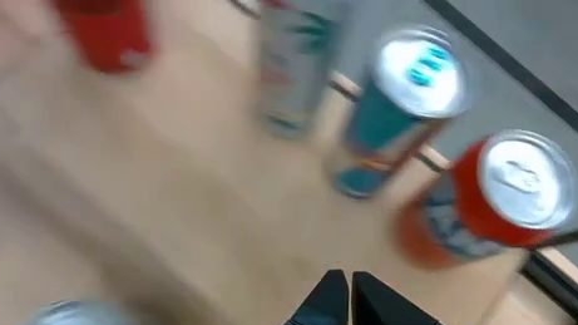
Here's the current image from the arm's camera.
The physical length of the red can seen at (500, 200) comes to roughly 0.121 m.
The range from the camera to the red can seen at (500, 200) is 0.204 m.
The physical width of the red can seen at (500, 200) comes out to 0.059 m.
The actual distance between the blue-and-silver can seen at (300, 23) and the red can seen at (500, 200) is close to 0.132 m.
